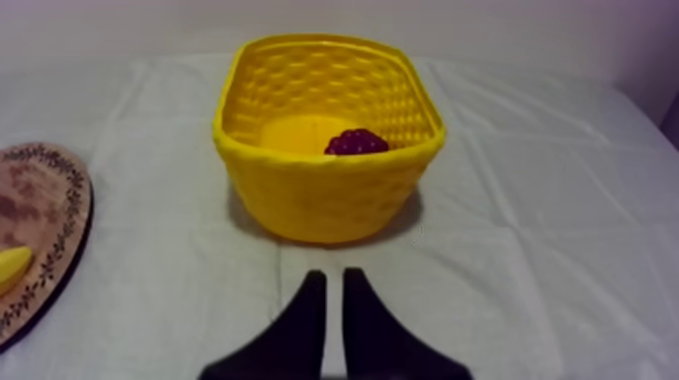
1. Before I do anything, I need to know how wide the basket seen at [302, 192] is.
roughly 0.167 m
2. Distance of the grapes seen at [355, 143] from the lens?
roughly 0.367 m
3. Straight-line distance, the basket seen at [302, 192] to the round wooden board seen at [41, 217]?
roughly 0.286 m
